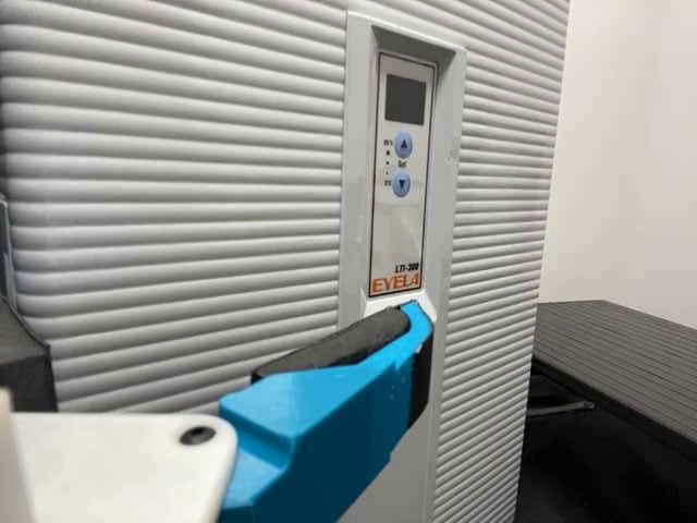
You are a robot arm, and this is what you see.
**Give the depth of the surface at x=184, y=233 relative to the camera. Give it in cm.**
The surface at x=184, y=233 lies at roughly 17.2 cm from the camera.

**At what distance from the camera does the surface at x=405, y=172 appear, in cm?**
In this image, the depth of the surface at x=405, y=172 is roughly 23.6 cm.

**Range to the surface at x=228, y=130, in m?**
The surface at x=228, y=130 appears at a camera distance of 0.176 m.

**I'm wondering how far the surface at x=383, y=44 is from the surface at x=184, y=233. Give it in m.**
distance from the surface at x=184, y=233 to the surface at x=383, y=44 is roughly 0.120 m

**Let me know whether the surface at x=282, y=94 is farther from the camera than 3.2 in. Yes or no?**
Yes

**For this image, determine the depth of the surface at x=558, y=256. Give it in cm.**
The distance from the camera to the surface at x=558, y=256 is 66.3 cm.

